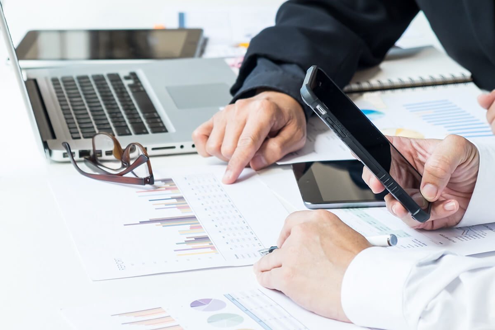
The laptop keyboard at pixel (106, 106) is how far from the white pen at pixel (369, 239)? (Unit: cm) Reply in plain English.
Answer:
Taking depth into account, the white pen at pixel (369, 239) and the laptop keyboard at pixel (106, 106) are 40.2 cm apart.
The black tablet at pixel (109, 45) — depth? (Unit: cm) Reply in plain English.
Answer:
Judging by eye, the black tablet at pixel (109, 45) is 121.4 cm from the camera.
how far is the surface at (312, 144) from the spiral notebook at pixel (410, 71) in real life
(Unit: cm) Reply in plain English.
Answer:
A string stretched from the spiral notebook at pixel (410, 71) to the surface at (312, 144) would measure 27.3 cm.
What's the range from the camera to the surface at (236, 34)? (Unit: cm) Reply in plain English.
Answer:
The estimated depth of the surface at (236, 34) from the camera is 132.5 cm.
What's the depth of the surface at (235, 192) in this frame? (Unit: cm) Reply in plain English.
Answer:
The camera is separated from the surface at (235, 192) by 84.9 cm.
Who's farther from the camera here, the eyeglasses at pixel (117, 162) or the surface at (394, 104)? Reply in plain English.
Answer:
Comparing how far the eyeglasses at pixel (117, 162) and the surface at (394, 104) are from the camera, the farther is the surface at (394, 104).
